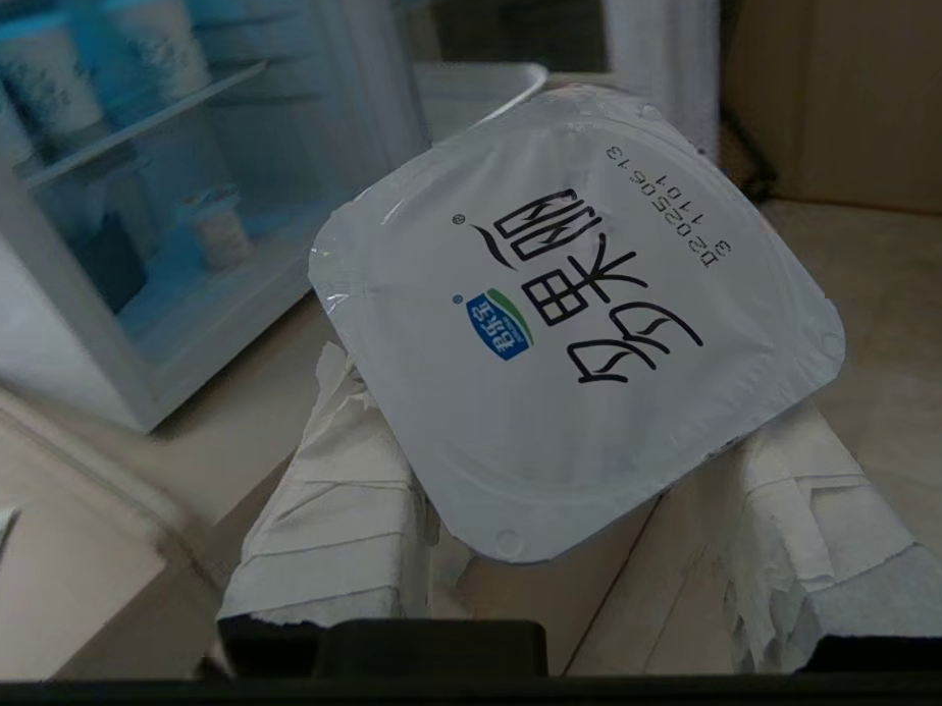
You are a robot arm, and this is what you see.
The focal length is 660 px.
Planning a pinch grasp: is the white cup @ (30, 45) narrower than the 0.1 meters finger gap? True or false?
True
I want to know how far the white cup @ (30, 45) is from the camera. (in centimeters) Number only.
54.9
